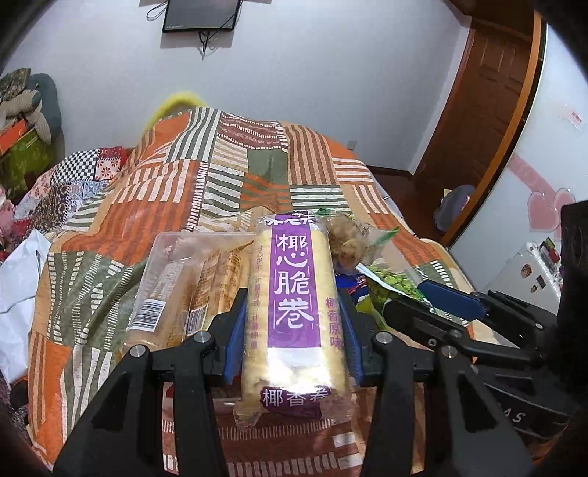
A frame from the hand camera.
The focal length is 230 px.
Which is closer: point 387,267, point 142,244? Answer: Point 142,244
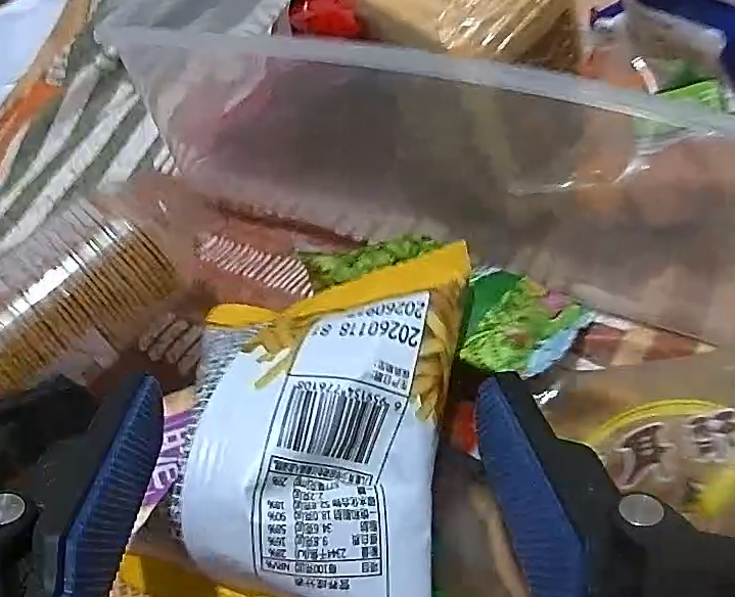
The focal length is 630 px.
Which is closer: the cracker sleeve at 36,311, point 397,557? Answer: Point 397,557
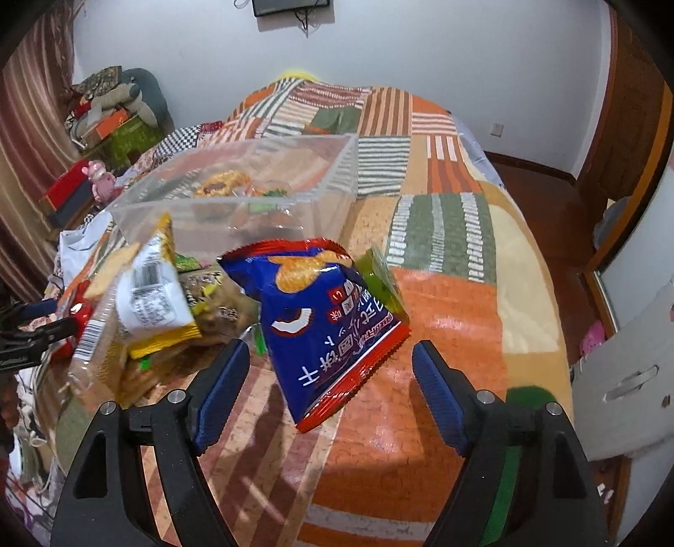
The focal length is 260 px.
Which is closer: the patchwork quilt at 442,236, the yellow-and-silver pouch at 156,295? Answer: The yellow-and-silver pouch
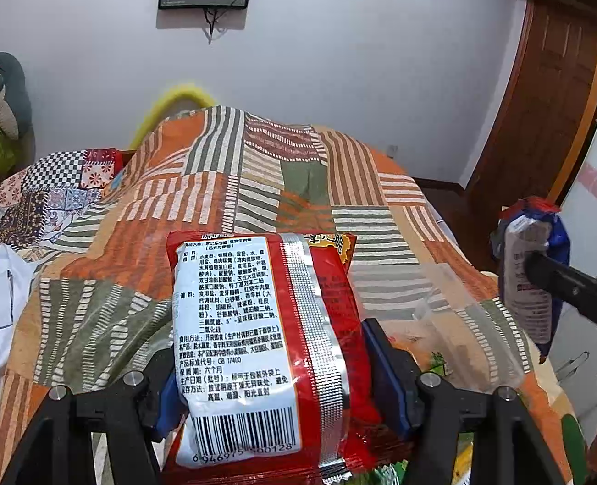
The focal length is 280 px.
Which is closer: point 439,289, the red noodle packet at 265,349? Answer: The red noodle packet at 265,349
